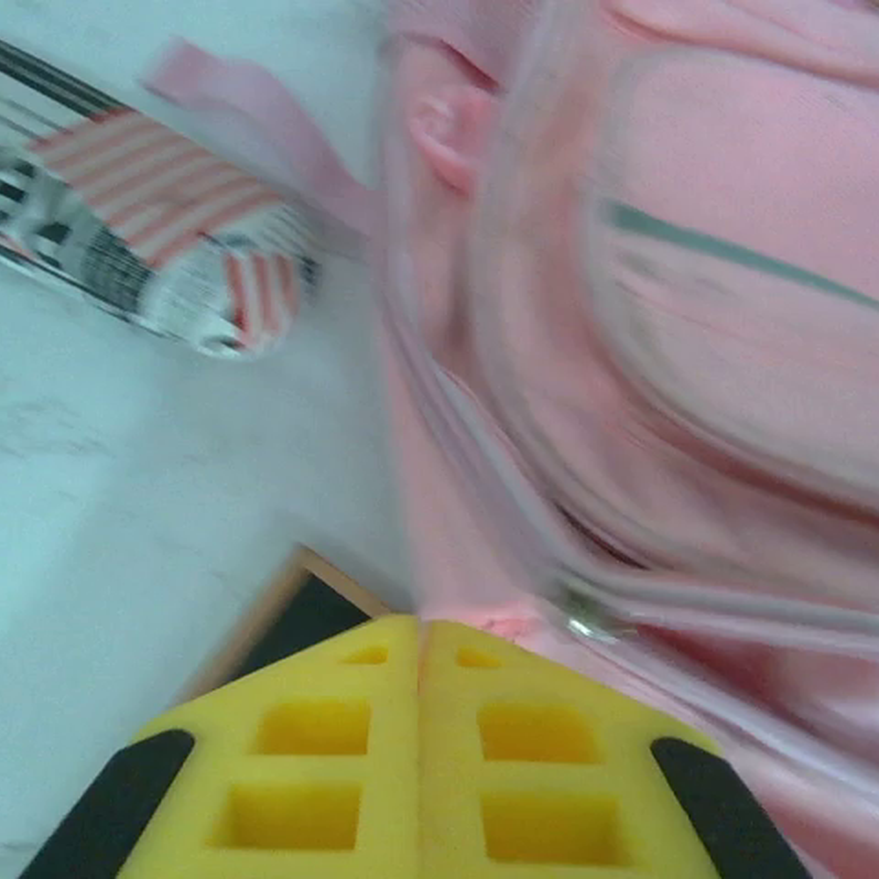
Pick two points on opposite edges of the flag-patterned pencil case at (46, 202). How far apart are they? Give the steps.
Actual size ≈ 6.1 cm
Opposite edges: (13, 267), (104, 94)
Apparent size = √((104 - 13)² + (267 - 94)²) = 195 px
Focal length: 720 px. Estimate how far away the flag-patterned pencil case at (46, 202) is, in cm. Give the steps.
Depth = focal length × actual size / apparent size = 720 × 6.1 / 195 = 22.5 cm
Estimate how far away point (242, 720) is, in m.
0.067
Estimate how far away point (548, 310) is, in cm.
16.9
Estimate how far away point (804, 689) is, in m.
0.123
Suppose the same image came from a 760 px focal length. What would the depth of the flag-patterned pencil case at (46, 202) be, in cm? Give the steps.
Depth = focal length × actual size / apparent size = 760 × 6.1 / 195 = 23.8 cm
